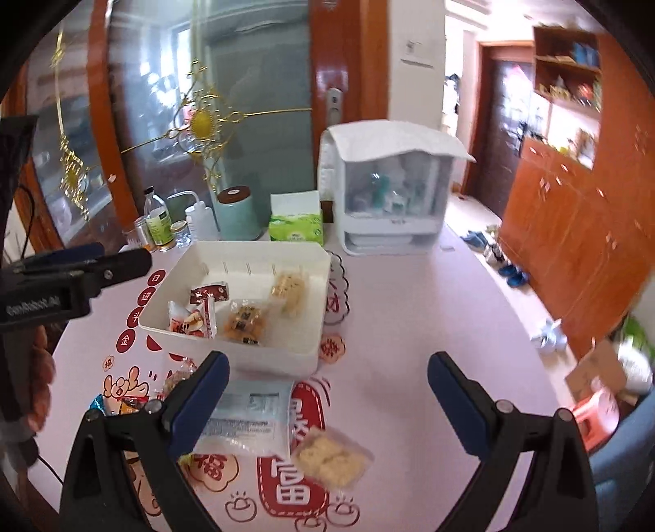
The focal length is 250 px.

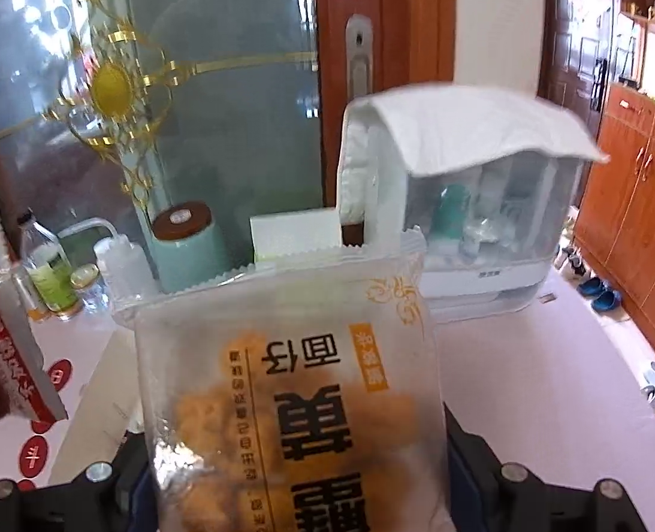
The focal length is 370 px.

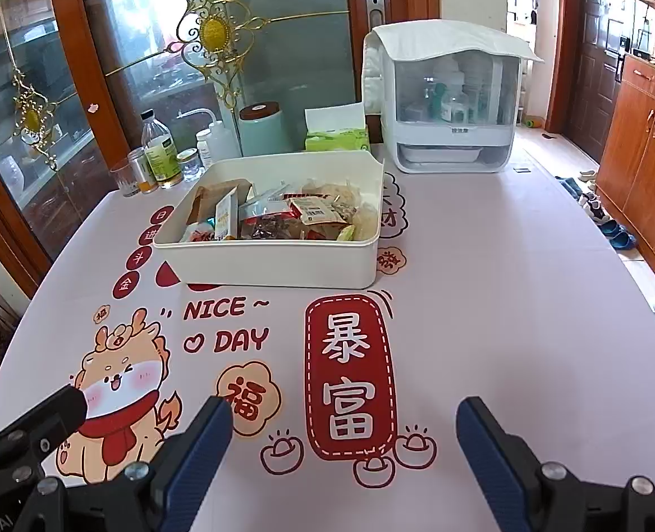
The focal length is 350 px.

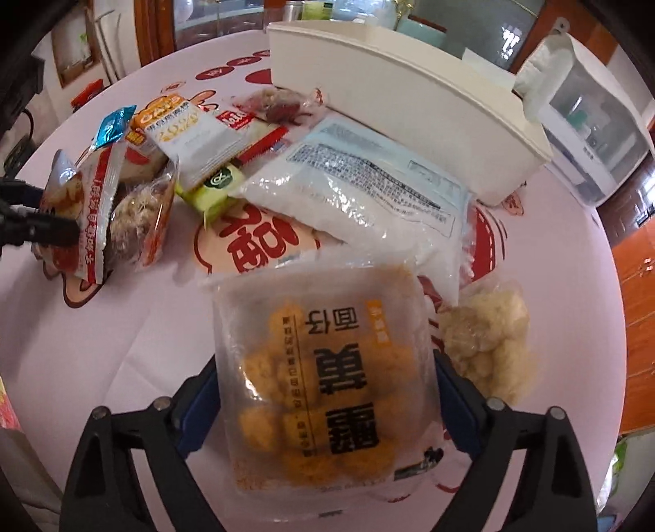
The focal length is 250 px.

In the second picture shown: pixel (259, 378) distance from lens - 3.4 inches
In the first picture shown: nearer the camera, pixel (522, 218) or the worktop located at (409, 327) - the worktop located at (409, 327)
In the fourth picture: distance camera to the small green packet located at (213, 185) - 5.4 inches
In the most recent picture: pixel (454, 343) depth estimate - 5.0 inches
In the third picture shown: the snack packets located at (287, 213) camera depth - 18.5 inches
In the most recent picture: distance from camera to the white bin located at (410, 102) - 6.5 inches
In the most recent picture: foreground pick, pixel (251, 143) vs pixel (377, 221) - pixel (377, 221)
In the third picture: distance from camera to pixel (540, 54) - 89.2 inches
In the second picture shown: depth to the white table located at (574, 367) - 16.5 inches
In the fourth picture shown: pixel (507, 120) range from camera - 4.8 inches
